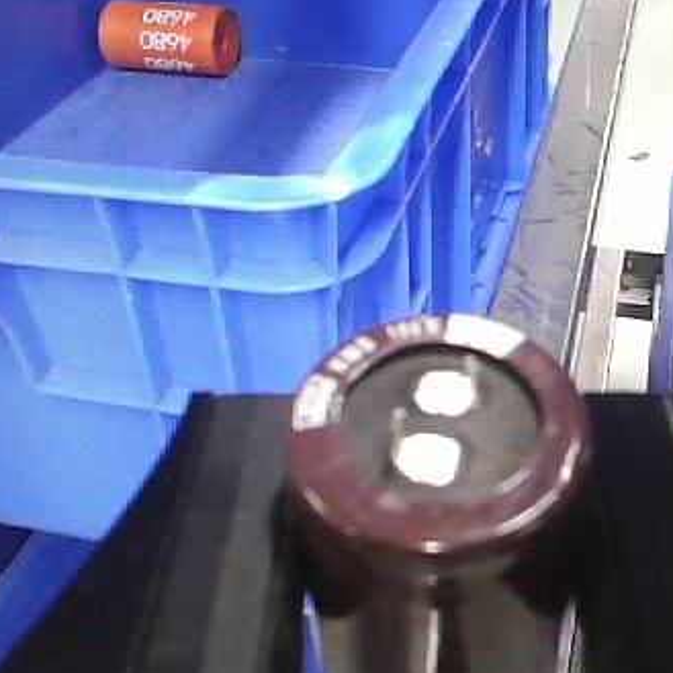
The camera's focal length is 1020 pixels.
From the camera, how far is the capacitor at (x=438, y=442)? 9.4 cm
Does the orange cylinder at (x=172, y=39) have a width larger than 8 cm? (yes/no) no
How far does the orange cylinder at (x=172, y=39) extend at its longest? 9.3 cm
